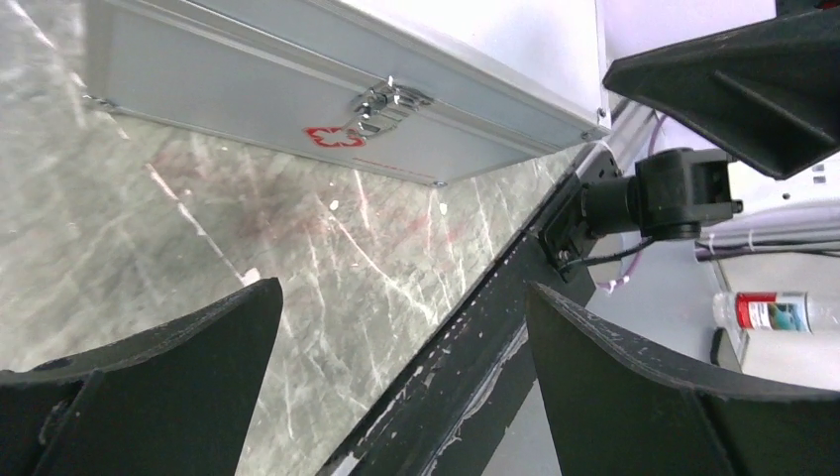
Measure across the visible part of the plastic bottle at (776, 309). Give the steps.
Real span ≈ 6.1 cm
Opposite edges: (775, 330), (777, 292)
Apparent span = √((777 − 775)² + (330 − 292)²) = 38 px
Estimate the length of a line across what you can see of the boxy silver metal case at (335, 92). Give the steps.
Real span ≈ 27.8 cm
Opposite edges: (88, 92), (604, 92)
Apparent span = 604 − 88 = 516 px
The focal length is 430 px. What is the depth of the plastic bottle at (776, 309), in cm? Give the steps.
Depth = focal length × real span ÷ apparent span = 430 × 6.1 ÷ 38 = 69.0 cm
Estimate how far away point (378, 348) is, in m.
0.325
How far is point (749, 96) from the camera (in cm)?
15.3
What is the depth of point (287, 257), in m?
0.289
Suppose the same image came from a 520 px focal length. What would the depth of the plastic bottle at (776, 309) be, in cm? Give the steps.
Depth = focal length × real span ÷ apparent span = 520 × 6.1 ÷ 38 = 83.5 cm
